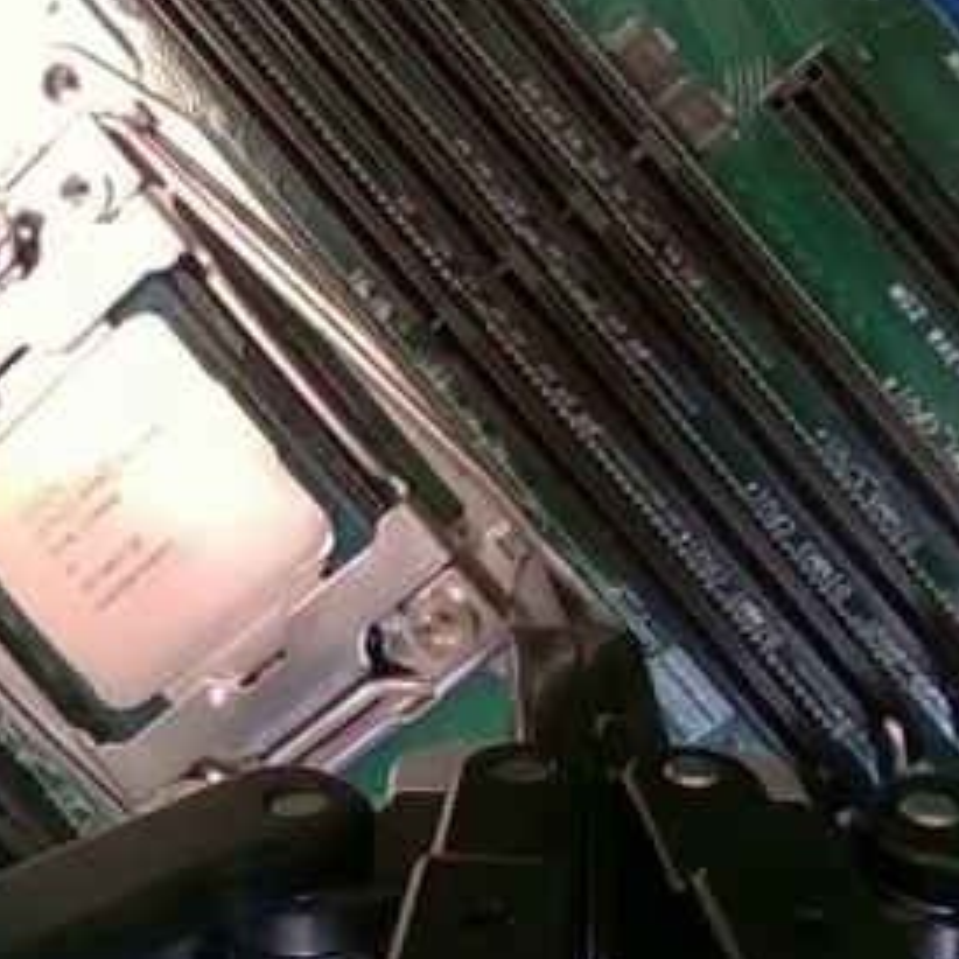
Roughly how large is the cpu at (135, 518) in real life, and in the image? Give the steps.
Actual span ≈ 3.8 cm
Endpoints: (38, 408), (237, 633)
Span in pixels = sqrt((237 - 38)^2 + (633 - 408)^2) = 300 px
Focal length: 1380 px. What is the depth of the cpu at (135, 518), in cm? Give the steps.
Distance = focal length * actual span / span in pixels = 1380 * 3.8 / 300 = 17.5 cm
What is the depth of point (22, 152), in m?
0.176
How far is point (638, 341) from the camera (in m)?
0.159
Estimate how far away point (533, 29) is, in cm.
15.4
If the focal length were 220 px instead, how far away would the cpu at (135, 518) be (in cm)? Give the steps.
Distance = focal length * actual span / span in pixels = 220 * 3.8 / 300 = 2.8 cm
